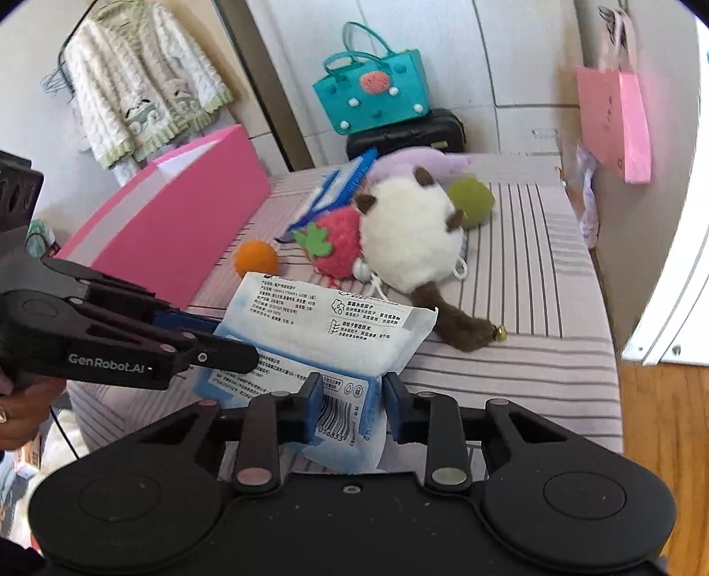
Operator: Which is at a greater distance from the camera, the spot at [222, 420] or the spot at [605, 476]?
(1) the spot at [605, 476] (2) the spot at [222, 420]
Robot: 2
Operator: Tell me how far into the scene the spot at [362, 205] sits, measured from the camera.
(1) 225 millimetres (2) 133 millimetres
Robot: 1
Operator: The spot at [280, 91] to the spot at [605, 476], how far?
(1) 660 millimetres (2) 310 millimetres (3) 1405 millimetres
Robot: 3
Operator: What's the depth to the spot at [305, 289]?
(1) 768 millimetres (2) 97 millimetres (3) 193 millimetres (4) 385 millimetres
Robot: 3
Operator: depth from camera for the spot at [525, 273]
(1) 444 millimetres (2) 220 millimetres (3) 109 millimetres (4) 895 millimetres
Robot: 2
Operator: Which is closer to where the photo was taken from, the spot at [280, 91] or the spot at [212, 194]?
(1) the spot at [280, 91] (2) the spot at [212, 194]
Robot: 2
Operator: how far the spot at [222, 420] from the spot at [525, 273]
(1) 116 millimetres (2) 32 millimetres (3) 222 millimetres (4) 61 millimetres
Robot: 3
Operator: How much is the distance from the spot at [212, 194] to the spot at [305, 289]?
(1) 106 millimetres (2) 222 millimetres (3) 153 millimetres
Robot: 2
